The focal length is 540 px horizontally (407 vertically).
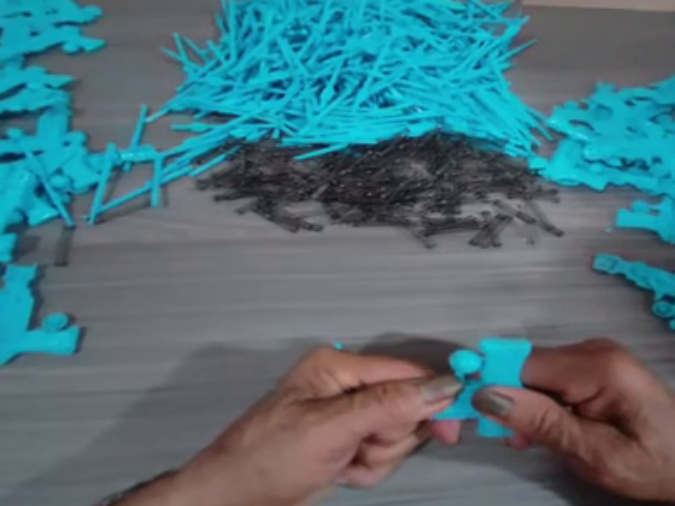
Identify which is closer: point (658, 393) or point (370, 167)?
point (658, 393)

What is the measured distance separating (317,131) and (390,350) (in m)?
0.22

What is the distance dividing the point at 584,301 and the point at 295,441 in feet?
0.70

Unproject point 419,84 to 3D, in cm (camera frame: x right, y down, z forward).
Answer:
(6.5, -17.8, 41.5)

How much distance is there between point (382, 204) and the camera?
0.38m

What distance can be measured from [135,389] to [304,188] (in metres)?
0.19

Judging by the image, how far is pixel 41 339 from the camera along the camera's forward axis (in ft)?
1.12

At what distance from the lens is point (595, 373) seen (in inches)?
7.82

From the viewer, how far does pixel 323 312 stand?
1.109 feet

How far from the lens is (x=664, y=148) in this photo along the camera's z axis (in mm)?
364

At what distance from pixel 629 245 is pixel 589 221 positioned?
0.116 ft

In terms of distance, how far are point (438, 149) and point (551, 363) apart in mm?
244

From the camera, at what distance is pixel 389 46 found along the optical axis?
0.42m

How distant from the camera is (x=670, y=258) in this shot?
33.5cm

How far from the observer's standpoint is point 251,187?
39.2cm

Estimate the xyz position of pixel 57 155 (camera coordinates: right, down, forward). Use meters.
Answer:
(-0.191, -0.091, 0.409)

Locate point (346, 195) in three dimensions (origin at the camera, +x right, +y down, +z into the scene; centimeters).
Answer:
(0.8, -5.4, 38.1)

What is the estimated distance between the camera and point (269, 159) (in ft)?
1.32

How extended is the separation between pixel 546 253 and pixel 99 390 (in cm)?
28.5
